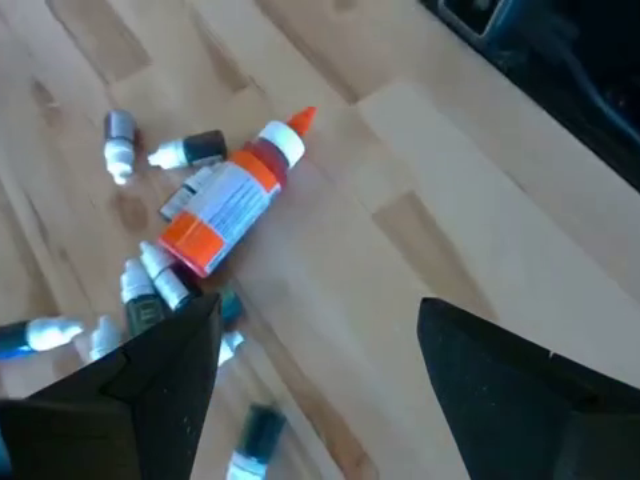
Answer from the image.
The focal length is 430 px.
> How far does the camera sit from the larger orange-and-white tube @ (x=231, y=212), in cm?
The larger orange-and-white tube @ (x=231, y=212) sits about 22.9 centimetres away.
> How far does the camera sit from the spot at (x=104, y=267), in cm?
The spot at (x=104, y=267) sits about 25.2 centimetres away.
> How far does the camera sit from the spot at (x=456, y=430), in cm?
The spot at (x=456, y=430) sits about 9.0 centimetres away.
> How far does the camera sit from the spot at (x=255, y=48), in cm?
The spot at (x=255, y=48) sits about 31.5 centimetres away.
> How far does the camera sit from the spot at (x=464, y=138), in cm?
The spot at (x=464, y=138) sits about 28.0 centimetres away.
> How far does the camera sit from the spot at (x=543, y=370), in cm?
The spot at (x=543, y=370) sits about 7.0 centimetres away.
